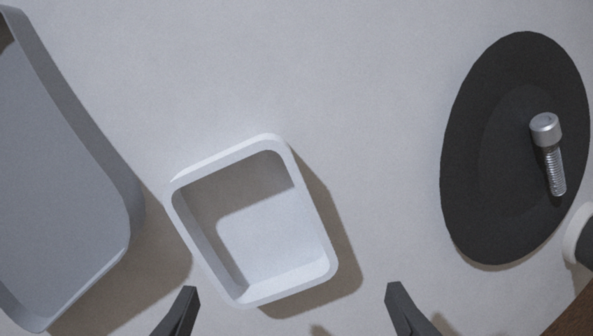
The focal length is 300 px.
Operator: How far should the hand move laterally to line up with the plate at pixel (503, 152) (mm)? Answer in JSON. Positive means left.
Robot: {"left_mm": -194}
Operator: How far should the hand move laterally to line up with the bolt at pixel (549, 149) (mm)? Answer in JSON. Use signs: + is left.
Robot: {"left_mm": -242}
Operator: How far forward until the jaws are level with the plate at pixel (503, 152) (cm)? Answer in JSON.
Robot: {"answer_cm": 9}
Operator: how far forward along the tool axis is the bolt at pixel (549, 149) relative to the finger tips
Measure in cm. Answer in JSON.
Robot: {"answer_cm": 7}
